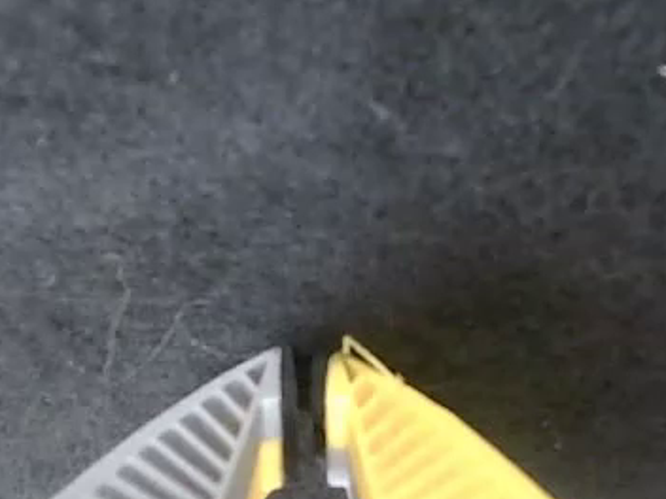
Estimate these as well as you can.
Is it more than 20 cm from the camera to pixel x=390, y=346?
no
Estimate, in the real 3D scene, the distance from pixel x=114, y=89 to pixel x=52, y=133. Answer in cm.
1.0 cm
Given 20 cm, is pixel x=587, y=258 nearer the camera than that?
yes
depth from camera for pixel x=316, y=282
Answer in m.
0.097 m
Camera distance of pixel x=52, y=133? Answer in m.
0.089 m
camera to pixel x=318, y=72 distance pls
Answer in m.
0.078 m
